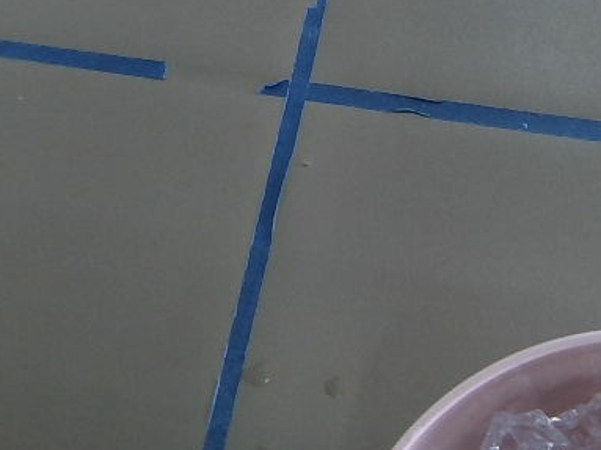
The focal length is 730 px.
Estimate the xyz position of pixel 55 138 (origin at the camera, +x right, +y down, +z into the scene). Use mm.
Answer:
(-127, -45, 389)

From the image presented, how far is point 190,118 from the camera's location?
0.375 m

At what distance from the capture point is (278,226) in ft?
1.164

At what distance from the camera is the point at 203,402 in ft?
1.140

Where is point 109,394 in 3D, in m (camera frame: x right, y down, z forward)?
(-0.089, 0.079, 0.358)

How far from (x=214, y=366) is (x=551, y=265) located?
0.533 ft

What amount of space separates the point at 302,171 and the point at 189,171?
0.058 m

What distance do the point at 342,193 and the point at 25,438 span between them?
18.8cm

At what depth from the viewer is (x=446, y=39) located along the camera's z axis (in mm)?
353

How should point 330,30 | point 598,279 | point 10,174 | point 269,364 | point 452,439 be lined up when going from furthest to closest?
1. point 10,174
2. point 330,30
3. point 269,364
4. point 598,279
5. point 452,439

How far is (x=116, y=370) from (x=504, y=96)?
22.7 centimetres

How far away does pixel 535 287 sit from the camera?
1.062 ft

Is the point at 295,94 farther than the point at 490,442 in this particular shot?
Yes

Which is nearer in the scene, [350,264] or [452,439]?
[452,439]

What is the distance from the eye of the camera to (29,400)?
1.201 ft

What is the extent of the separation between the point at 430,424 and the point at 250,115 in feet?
0.633

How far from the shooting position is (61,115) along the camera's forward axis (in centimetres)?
39.1

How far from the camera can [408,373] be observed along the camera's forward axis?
330 mm

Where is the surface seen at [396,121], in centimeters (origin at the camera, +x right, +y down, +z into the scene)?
(4.7, -5.1, 35.1)

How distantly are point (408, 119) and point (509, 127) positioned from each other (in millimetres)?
49

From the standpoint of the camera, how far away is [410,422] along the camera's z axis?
326mm

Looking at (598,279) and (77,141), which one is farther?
(77,141)

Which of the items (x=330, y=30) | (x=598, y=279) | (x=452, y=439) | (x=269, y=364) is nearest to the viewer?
(x=452, y=439)
